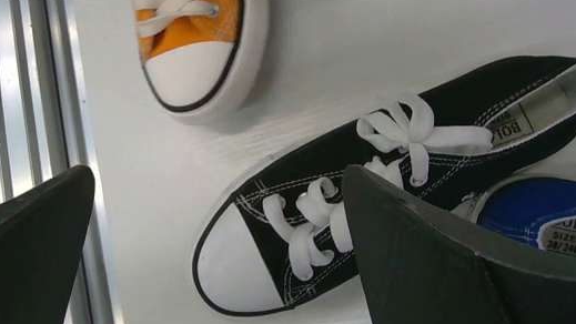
The black sneaker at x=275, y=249: move left or right to align with the gripper?
left
Would a straight-line move of 30 centimeters from the gripper's fingertips be enough to reach the white toe cap at x=233, y=280? Yes or no?
yes
Does 1 centimeter of forward motion undershoot the black sneaker, in terms of where the gripper's fingertips end up? Yes or no?
yes
